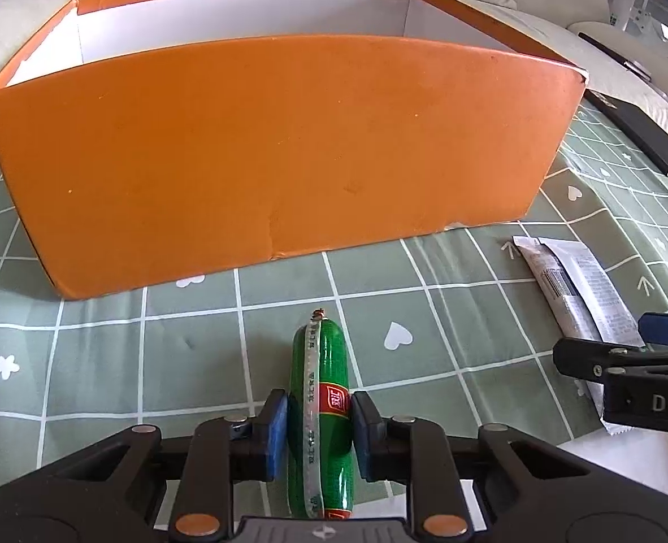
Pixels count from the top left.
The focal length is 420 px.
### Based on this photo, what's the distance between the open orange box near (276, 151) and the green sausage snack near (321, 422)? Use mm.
A straight line from the open orange box near (276, 151) to the green sausage snack near (321, 422) would be 108 millimeters long.

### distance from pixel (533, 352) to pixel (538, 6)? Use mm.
The Euclidean distance from pixel (533, 352) to pixel (538, 6) measures 1361 millimeters.

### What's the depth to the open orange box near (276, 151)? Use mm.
Relative to the camera, the open orange box near (276, 151) sits at a depth of 169 millimeters.

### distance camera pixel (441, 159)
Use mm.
Seen from the camera, pixel (441, 159) lies at a depth of 205 millimeters.

